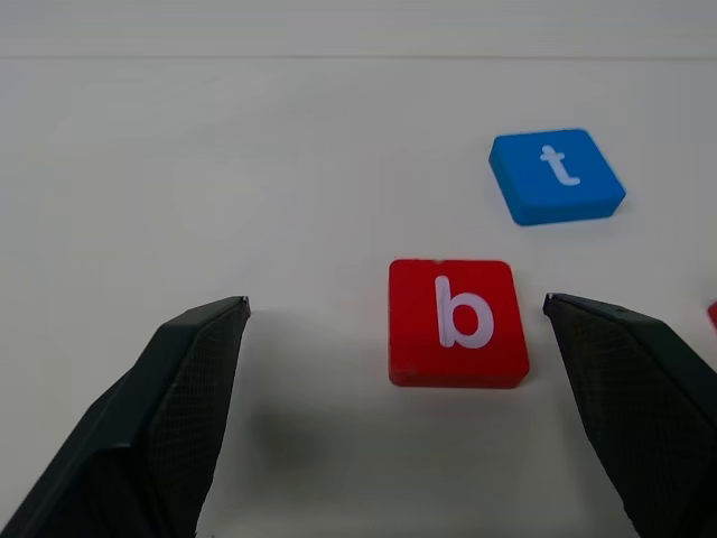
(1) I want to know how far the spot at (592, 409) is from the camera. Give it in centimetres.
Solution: ~8.1 cm
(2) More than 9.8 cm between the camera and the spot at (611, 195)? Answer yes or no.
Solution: yes
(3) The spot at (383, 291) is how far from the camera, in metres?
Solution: ~0.118 m
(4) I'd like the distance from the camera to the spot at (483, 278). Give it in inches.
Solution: ~4.2 in
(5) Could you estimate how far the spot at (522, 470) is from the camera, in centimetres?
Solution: ~9.2 cm
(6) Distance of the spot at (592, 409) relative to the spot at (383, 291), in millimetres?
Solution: ~55 mm
